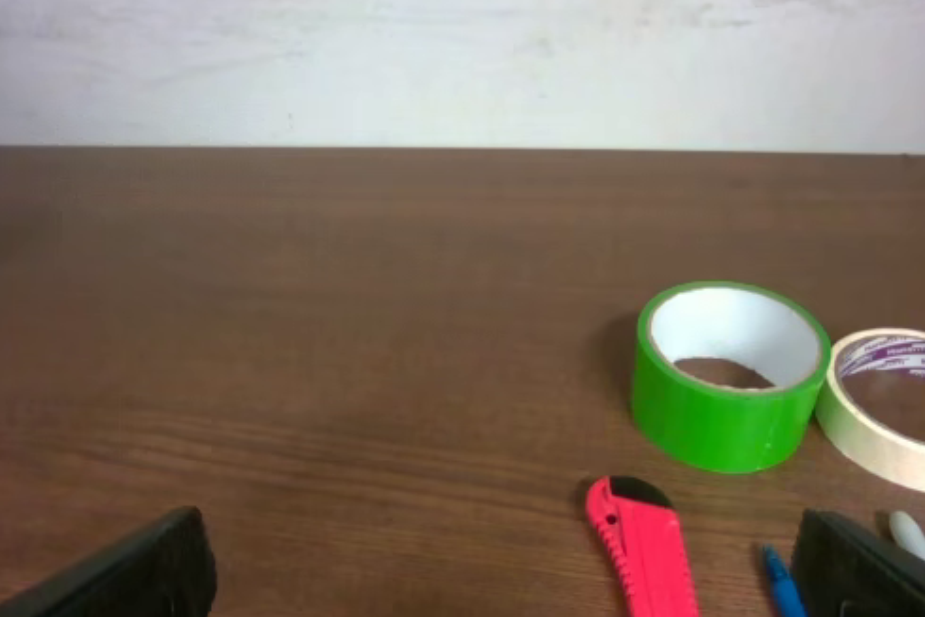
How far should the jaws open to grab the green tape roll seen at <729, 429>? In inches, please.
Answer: 3
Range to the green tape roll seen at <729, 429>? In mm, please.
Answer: 273
